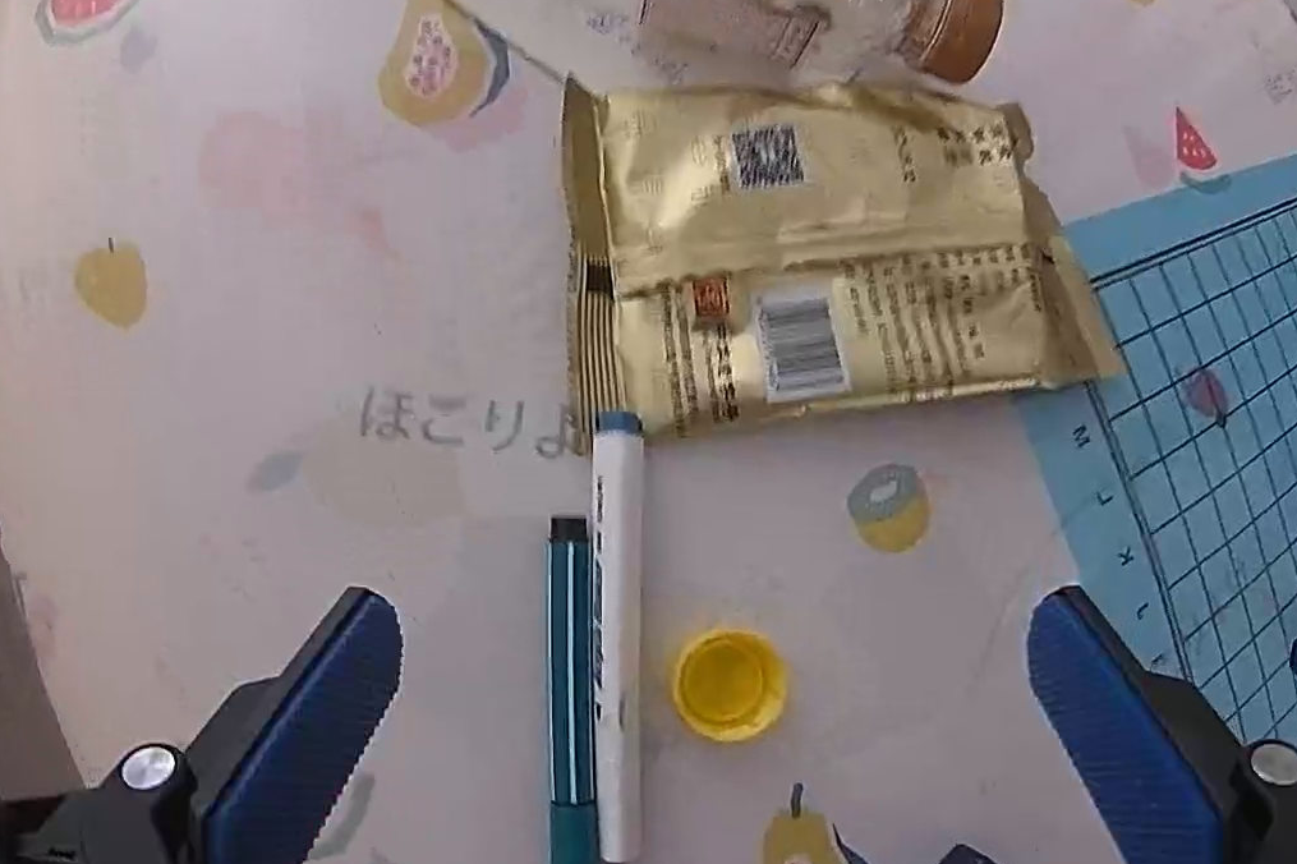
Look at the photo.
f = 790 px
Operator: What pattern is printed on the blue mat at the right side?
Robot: The blue mat has a grid of dark lines printed on it.
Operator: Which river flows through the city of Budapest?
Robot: The Danube
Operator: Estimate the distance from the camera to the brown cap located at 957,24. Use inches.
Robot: 8.5
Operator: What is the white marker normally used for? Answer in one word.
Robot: Writing
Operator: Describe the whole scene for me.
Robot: A gripper with two blue-padded fingers is held open above a pale surface decorated with fruit pictures. In front of it are a shiny gold packet, two pens lying side by side and a small round yellow cap. Part of a blue mat is visible on the right, and a clear container with a brown lid is at the top.
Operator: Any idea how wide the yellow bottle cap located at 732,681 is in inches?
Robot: 1.2
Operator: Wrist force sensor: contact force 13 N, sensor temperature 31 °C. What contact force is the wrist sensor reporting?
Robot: The wrist sensor is reporting a contact force of 13 N.
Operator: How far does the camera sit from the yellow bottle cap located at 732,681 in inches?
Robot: 8.0
